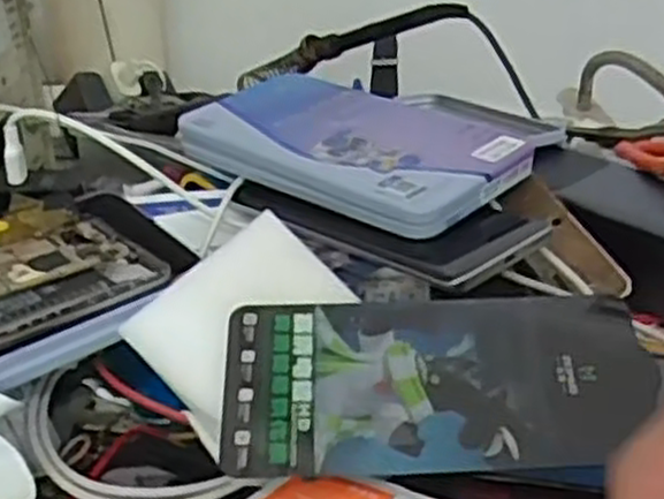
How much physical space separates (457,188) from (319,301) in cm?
10.5

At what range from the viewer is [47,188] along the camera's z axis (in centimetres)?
46.5

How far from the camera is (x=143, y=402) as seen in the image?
0.370 metres

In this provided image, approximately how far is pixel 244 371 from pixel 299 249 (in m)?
0.059

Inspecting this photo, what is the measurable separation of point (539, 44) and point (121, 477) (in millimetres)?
728

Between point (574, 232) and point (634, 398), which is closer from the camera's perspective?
point (634, 398)

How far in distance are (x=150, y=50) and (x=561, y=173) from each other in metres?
0.457

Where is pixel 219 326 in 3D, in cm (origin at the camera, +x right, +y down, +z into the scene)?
(-4.6, 3.1, 36.3)

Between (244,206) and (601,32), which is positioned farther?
(601,32)

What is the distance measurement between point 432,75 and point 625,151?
0.745 ft

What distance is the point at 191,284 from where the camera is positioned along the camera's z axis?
1.233 feet

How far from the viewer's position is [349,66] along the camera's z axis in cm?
72.9

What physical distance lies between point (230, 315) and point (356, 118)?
0.605ft

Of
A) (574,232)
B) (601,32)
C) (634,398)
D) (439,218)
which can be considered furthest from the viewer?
(601,32)

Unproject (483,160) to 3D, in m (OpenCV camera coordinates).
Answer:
(0.077, -0.045, 0.450)

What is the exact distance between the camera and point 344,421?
333mm

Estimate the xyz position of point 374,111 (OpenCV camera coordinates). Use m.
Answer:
(0.025, -0.081, 0.523)

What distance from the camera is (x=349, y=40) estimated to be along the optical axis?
27.16 inches

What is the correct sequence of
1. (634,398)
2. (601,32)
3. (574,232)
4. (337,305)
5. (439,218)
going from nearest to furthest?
1. (634,398)
2. (337,305)
3. (439,218)
4. (574,232)
5. (601,32)

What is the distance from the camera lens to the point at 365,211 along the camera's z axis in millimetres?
433

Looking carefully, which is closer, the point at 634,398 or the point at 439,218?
the point at 634,398

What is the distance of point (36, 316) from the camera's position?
35.5 cm

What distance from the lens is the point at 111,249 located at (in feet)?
1.328
